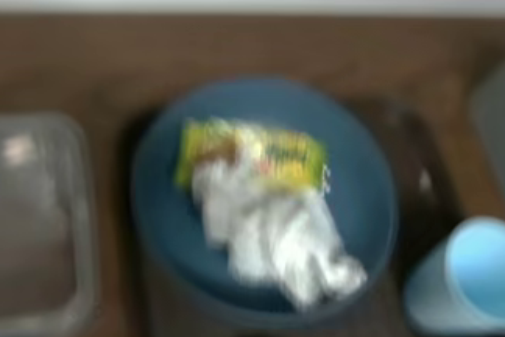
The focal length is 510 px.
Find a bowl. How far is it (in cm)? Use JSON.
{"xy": [275, 102], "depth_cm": 42.9}
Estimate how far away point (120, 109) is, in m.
0.441
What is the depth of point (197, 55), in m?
0.481
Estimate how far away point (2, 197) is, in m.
0.389
